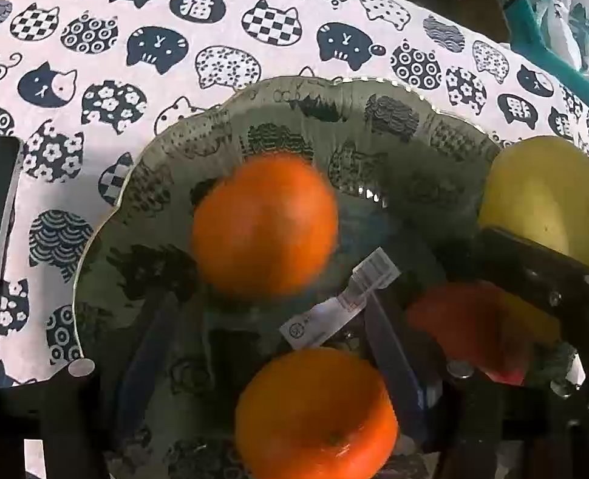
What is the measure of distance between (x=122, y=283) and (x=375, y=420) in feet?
0.425

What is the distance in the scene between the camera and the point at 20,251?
155 millimetres

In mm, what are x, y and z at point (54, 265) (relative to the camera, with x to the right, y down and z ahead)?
(-120, 16, 161)

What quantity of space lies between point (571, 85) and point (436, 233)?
38.6 cm

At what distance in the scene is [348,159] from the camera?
0.216 m

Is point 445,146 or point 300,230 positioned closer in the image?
point 300,230

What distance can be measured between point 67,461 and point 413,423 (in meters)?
0.072

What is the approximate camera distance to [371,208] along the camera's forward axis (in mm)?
213

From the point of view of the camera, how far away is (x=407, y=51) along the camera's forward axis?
0.233 meters

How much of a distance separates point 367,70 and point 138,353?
0.223 meters

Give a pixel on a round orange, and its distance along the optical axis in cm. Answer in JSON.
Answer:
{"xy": [266, 225], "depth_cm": 13.5}

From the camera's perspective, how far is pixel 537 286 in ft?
0.305

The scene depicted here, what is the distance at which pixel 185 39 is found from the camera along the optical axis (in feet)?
0.668

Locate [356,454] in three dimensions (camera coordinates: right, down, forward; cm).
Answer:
(2.4, 8.0, 12.0)

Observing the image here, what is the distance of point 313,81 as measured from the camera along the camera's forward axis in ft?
0.678

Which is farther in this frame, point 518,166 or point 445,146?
point 445,146

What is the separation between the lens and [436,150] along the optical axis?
0.199 metres

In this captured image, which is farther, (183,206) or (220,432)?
(183,206)
